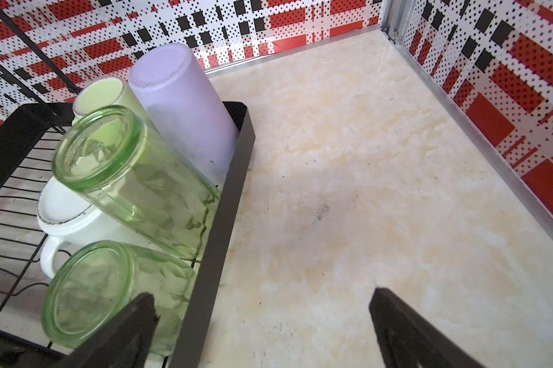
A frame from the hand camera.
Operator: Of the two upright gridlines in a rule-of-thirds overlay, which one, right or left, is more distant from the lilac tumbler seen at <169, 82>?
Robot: right
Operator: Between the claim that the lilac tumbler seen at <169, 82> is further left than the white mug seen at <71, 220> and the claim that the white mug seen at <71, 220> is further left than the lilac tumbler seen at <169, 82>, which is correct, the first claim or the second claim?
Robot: the second claim
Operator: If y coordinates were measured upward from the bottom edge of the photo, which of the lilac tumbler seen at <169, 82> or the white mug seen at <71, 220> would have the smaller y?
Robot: the white mug
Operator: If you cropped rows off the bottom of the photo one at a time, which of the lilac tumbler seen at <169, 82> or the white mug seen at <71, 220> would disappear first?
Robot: the white mug
